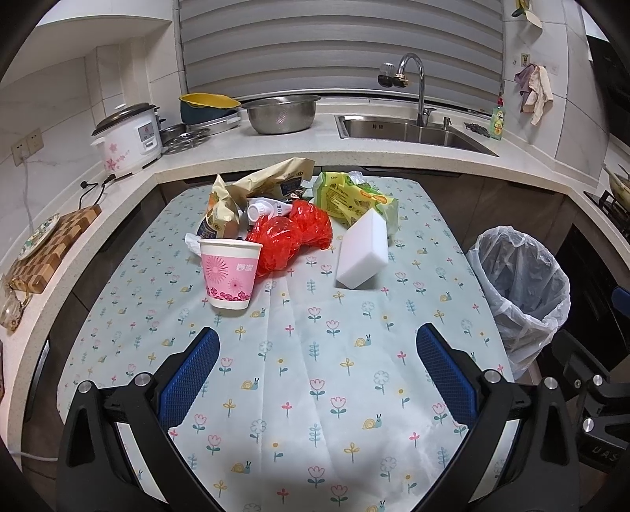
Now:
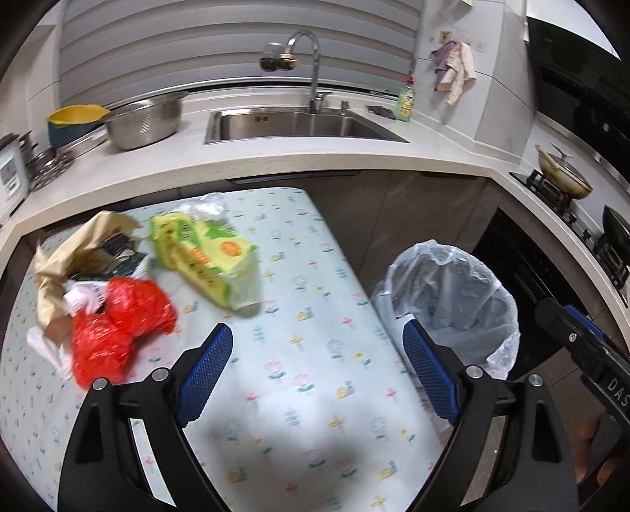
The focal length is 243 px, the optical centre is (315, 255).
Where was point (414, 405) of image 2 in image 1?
[489, 319]
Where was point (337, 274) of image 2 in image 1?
[443, 233]
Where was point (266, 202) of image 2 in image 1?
[392, 185]
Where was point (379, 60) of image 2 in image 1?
[473, 81]
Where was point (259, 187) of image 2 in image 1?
[385, 176]
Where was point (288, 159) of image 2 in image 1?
[408, 157]
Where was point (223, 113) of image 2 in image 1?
[345, 118]
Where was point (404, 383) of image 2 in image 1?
[484, 303]
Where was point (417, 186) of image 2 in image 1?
[504, 194]
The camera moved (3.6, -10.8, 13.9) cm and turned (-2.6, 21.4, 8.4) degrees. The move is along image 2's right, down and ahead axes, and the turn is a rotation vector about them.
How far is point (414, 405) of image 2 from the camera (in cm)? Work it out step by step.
Match in image 1: (489, 319)
Lens distortion: too large to triangulate
Estimated depth: about 20.1 cm
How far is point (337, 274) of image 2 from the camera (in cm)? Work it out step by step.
Match in image 1: (443, 233)
Lens distortion: too large to triangulate
Estimated depth: about 32.1 cm
